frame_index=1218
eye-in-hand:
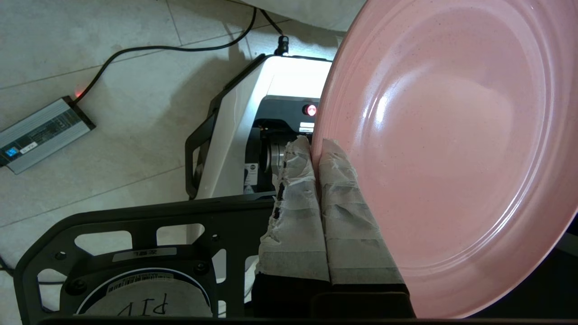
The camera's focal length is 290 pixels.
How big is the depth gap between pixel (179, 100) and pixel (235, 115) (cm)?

16.4 centimetres

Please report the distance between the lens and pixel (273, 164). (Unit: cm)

76.6 centimetres

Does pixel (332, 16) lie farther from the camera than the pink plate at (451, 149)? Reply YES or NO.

YES

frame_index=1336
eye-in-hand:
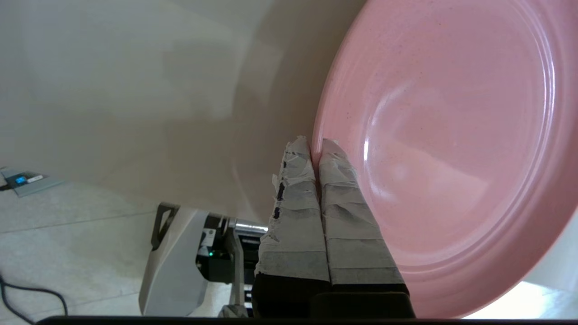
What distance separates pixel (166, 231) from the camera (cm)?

86.3 centimetres

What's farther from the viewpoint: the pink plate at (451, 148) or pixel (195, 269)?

pixel (195, 269)

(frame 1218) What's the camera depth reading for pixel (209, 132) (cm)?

67.8 centimetres

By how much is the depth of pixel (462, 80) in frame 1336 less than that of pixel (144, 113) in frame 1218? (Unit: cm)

63.7 centimetres

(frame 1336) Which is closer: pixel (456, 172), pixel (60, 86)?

pixel (60, 86)

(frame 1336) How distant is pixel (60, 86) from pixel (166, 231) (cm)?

82.5 centimetres

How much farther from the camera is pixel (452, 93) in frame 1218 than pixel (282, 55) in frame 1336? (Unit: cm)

3.0 centimetres

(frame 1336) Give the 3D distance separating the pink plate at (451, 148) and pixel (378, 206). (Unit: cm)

6.1 centimetres

